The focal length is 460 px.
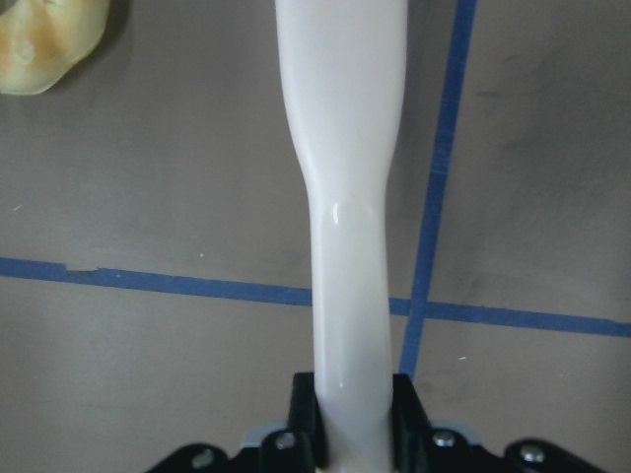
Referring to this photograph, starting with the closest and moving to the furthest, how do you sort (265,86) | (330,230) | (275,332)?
1. (330,230)
2. (265,86)
3. (275,332)

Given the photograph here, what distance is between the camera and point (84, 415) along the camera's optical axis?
0.255 meters

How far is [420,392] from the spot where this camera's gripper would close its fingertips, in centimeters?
12.1

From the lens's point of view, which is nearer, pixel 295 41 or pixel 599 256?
pixel 295 41

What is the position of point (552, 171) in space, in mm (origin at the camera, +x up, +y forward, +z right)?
(34, 248, 126)

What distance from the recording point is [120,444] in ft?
0.853

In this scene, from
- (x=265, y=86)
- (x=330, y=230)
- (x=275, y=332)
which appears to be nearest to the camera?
(x=330, y=230)

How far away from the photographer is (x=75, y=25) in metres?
0.202

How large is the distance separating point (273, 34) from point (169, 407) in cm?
20.9

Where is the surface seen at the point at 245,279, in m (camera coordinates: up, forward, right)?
(-0.025, 0.247, -0.041)

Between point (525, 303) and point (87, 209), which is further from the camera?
point (525, 303)

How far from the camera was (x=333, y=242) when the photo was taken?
0.141 meters

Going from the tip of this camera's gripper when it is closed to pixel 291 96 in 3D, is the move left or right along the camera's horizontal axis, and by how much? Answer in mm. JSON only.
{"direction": "left", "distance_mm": 20}

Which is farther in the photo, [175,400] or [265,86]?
[175,400]

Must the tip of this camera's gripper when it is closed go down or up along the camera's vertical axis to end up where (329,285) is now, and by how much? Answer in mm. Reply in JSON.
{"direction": "up", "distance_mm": 44}

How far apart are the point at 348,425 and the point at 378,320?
3.2 centimetres

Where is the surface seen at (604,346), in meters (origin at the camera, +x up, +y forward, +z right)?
(-0.067, 0.269, 0.168)

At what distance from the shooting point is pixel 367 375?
0.137 meters

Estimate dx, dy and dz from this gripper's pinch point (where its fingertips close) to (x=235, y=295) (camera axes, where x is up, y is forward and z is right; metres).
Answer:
(0.026, 0.089, -0.058)

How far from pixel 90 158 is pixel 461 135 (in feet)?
0.630

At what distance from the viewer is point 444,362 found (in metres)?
0.264

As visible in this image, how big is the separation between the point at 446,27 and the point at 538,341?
18.3cm

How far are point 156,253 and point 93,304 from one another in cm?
4.5

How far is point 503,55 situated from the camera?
0.234m

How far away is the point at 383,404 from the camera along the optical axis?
137mm

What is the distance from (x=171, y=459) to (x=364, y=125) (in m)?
0.106

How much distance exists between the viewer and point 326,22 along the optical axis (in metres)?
0.142
